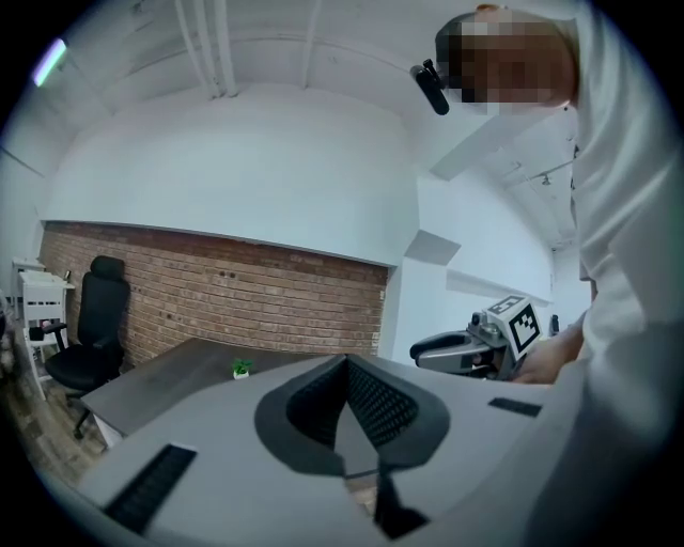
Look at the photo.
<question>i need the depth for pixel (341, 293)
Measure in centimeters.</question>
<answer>110.8</answer>
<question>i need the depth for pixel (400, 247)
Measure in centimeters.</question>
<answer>106.6</answer>
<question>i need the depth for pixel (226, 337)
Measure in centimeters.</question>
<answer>88.8</answer>
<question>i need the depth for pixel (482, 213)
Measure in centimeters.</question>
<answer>143.5</answer>
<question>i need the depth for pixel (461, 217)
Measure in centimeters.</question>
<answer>130.6</answer>
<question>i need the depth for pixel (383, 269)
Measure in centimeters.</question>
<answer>120.3</answer>
